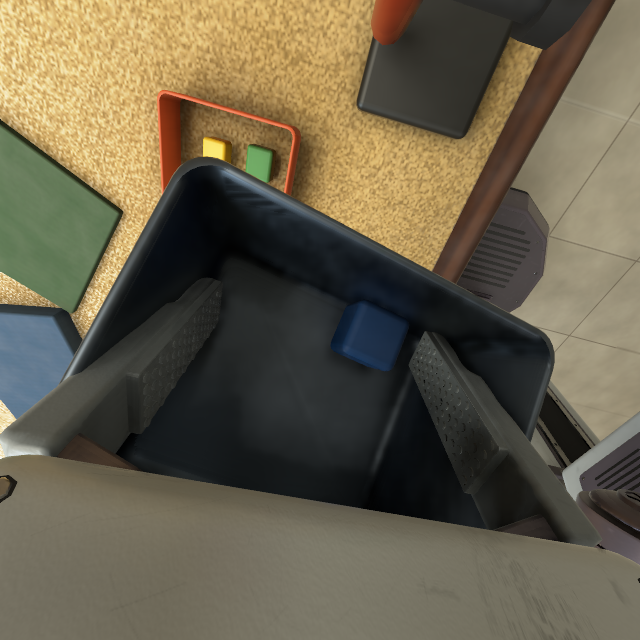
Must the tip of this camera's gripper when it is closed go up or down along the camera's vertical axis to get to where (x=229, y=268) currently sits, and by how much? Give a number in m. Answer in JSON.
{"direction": "up", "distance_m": 0.029}

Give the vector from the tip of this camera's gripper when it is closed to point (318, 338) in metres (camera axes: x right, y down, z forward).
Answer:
(-0.002, 0.007, 0.013)

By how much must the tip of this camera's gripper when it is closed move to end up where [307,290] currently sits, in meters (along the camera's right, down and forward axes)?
(-0.008, -0.019, 0.012)

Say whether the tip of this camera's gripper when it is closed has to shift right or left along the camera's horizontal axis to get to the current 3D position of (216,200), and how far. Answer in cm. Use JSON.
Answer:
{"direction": "left", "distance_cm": 3.5}

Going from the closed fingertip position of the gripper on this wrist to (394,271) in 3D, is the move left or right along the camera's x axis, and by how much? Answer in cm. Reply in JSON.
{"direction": "right", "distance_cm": 2.3}

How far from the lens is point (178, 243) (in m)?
0.091

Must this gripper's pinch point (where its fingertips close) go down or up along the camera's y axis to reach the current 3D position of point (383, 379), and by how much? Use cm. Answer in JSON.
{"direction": "down", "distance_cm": 3.1}

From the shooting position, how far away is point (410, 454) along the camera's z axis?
0.142 m

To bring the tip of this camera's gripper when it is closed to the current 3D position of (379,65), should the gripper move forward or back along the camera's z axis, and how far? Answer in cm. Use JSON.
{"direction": "forward", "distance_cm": 13.0}

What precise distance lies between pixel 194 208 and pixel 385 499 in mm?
152

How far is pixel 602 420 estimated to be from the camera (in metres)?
1.638

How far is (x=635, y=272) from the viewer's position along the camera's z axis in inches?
46.53

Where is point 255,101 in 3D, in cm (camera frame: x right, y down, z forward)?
(-7.0, -23.6, 31.6)

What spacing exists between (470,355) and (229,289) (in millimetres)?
120

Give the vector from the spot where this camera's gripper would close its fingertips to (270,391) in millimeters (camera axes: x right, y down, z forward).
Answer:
(-27, 35, 6)

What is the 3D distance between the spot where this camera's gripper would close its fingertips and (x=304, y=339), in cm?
1.7

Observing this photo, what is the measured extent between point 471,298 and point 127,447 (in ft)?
0.518

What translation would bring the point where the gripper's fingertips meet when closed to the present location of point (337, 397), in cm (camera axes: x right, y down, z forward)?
(0.8, 4.0, 1.4)

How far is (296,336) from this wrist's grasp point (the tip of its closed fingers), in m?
0.018

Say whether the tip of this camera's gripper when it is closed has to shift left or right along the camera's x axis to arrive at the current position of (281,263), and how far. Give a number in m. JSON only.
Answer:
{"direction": "left", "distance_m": 0.020}
